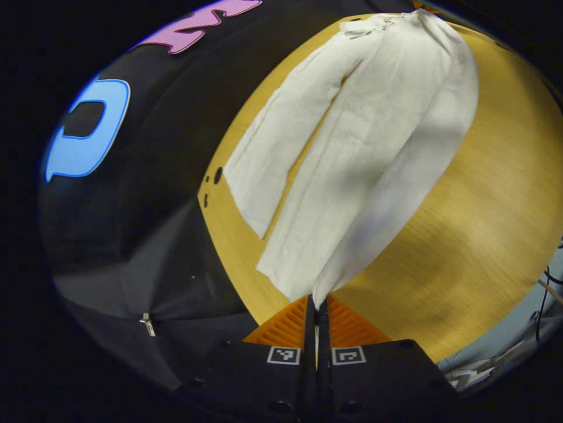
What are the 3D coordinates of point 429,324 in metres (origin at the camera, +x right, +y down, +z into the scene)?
(0.130, 0.121, 0.102)

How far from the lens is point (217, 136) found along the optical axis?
0.54m

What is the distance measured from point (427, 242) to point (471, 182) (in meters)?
0.08

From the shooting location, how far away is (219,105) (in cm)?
45.9

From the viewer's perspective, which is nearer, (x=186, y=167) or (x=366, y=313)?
(x=366, y=313)

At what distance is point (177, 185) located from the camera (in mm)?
536

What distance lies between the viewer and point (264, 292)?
0.30m

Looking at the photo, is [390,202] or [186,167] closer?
[390,202]

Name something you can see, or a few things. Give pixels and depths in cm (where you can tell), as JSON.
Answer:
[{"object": "wooden desk", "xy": [499, 194]}, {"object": "pale crumpled cloth trousers", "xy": [366, 147], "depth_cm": 18.4}]

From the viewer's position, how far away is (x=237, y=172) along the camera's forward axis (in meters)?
0.41

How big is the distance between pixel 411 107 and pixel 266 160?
0.26 metres

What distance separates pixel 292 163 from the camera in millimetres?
282

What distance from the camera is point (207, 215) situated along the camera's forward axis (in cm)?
53.3

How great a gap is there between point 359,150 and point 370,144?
16 mm

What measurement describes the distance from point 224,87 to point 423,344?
2.369ft

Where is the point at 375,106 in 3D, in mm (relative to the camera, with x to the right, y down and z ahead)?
(109, -152, 178)

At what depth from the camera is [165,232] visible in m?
0.54

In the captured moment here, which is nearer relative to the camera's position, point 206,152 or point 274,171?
point 274,171
